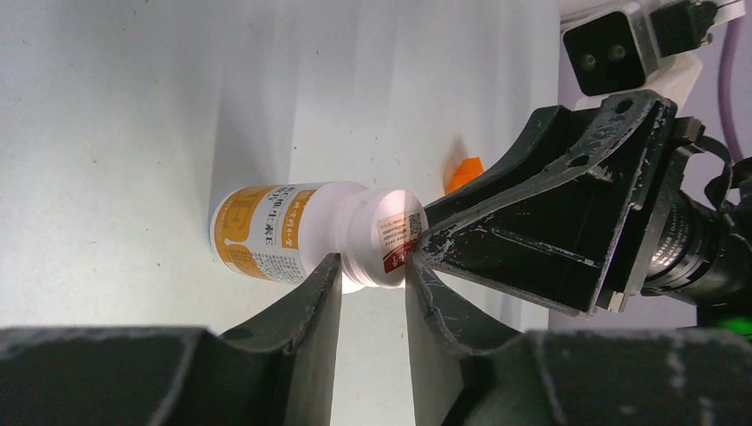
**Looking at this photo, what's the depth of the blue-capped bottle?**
Can't see any blue-capped bottle.

**Point to a white pill bottle.**
(x=266, y=231)

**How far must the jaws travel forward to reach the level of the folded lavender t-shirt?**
Folded lavender t-shirt not visible.

